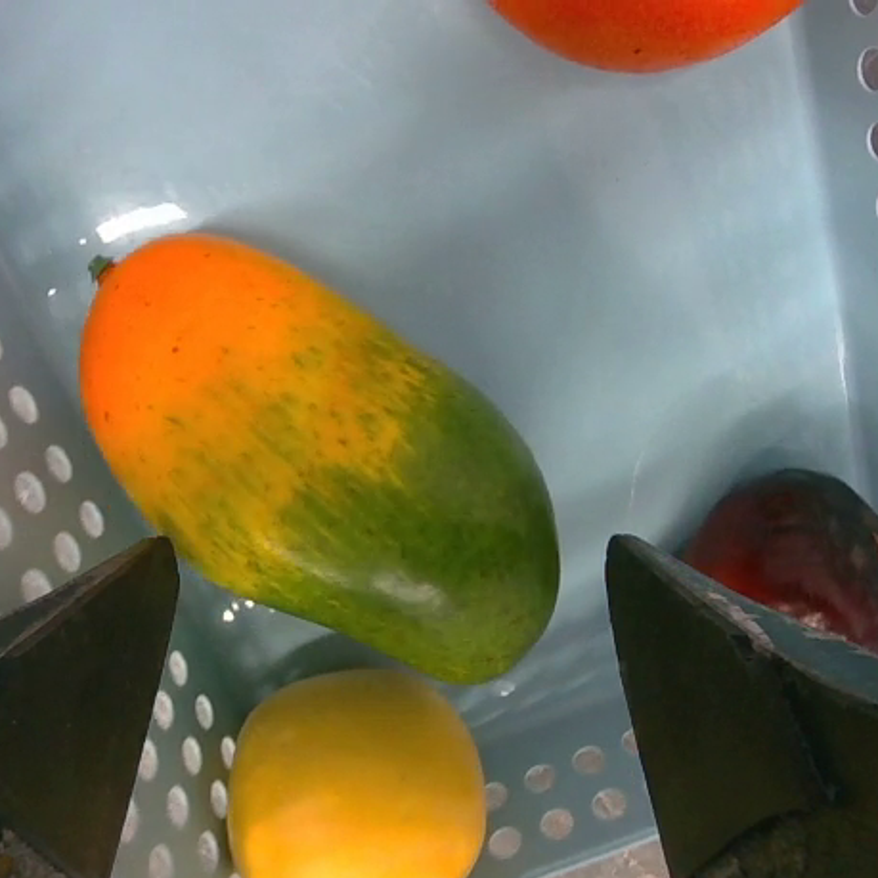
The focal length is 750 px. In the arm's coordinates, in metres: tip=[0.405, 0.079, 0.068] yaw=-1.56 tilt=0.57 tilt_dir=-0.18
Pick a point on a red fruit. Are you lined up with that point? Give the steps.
Red fruit: pixel (792, 540)
Going straight down, the gripper lands at: (386, 554)
Error right in the picture ≈ 0.099 m
Error up in the picture ≈ -0.010 m
Picture right, in the arm's axes = (cos(yaw), sin(yaw)) = (cos(-1.56), sin(-1.56)) = (0.011, -1.000)
Picture up, in the arm's axes = (-sin(yaw), cos(yaw)) = (1.000, 0.011)
Move = error right × picture right + error up × picture up = 0.099 × (0.011, -1.000) + (-0.010) × (1.000, 0.011) = (-0.009, -0.099) m
Target = tip + move = (0.405, 0.079) + (-0.009, -0.099) = (0.396, -0.020) m
Length of the move = √((-0.009)² + (-0.099)²) = 0.099 m
Lined up (within 0.02 m)? 0.099 ≥ 0.02, so no
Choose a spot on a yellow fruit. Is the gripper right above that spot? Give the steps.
Yellow fruit: pixel (358, 779)
Going straight down, the gripper lands at: (386, 554)
Error right in the picture ≈ -0.007 m
Error up in the picture ≈ -0.054 m
Picture right, in the arm's axes = (cos(yaw), sin(yaw)) = (cos(-1.56), sin(-1.56)) = (0.011, -1.000)
Picture up, in the arm's axes = (-sin(yaw), cos(yaw)) = (1.000, 0.011)
Move = error right × picture right + error up × picture up = -0.007 × (0.011, -1.000) + (-0.054) × (1.000, 0.011) = (-0.054, 0.006) m
Target = tip + move = (0.405, 0.079) + (-0.054, 0.006) = (0.351, 0.085) m
Length of the move = √((-0.054)² + 0.006²) = 0.054 m
Lined up (within 0.02 m)? 0.054 ≥ 0.02, so no
